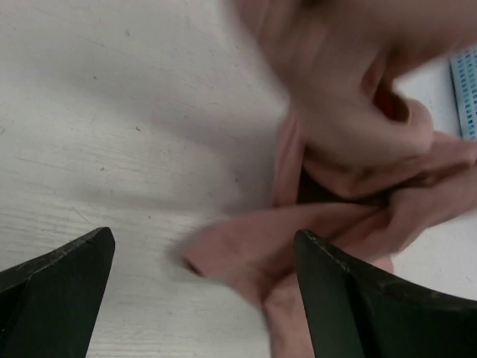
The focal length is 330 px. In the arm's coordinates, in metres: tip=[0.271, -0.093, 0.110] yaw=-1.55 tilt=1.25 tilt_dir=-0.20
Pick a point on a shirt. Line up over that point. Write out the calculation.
Shirt: pixel (279, 234)
Where the gripper would land: (129, 257)
Offset right in the picture ≈ 0.109 m
Offset up in the picture ≈ 0.023 m
Picture right, in the arm's axes = (cos(yaw), sin(yaw)) = (cos(-1.55), sin(-1.55)) = (0.021, -1.000)
Picture up, in the arm's axes = (-sin(yaw), cos(yaw)) = (1.000, 0.021)
Move = offset right × picture right + offset up × picture up = 0.109 × (0.021, -1.000) + 0.023 × (1.000, 0.021) = (0.025, -0.109) m
Target = tip + move = (0.271, -0.093) + (0.025, -0.109) = (0.296, -0.202) m
Distance to move = √(0.025² + (-0.109)²) = 0.112 m
Lined up before moving (within 0.02 m)? 0.112 ≥ 0.02, so no
